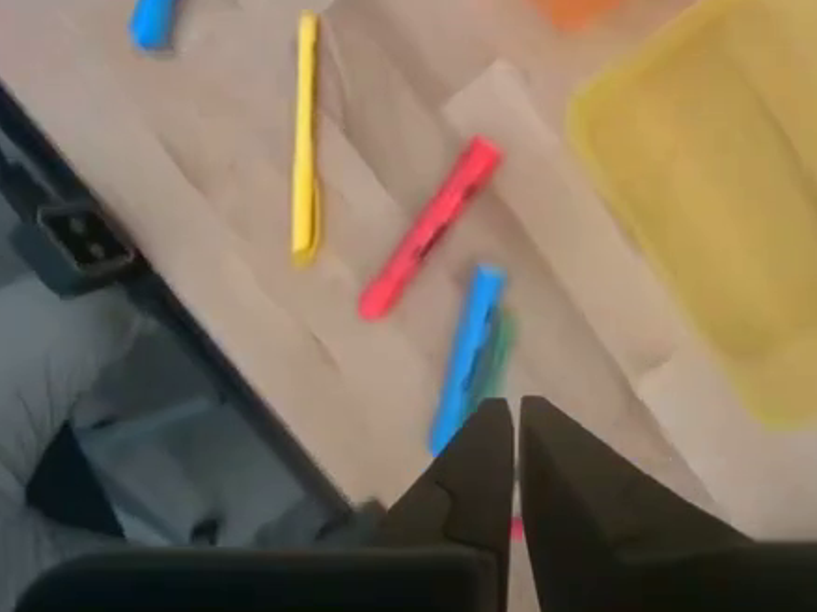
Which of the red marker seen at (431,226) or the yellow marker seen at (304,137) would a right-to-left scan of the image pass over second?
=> the yellow marker
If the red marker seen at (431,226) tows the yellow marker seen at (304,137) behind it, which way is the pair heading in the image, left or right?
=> right
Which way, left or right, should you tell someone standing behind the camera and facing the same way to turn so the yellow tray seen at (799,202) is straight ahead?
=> right
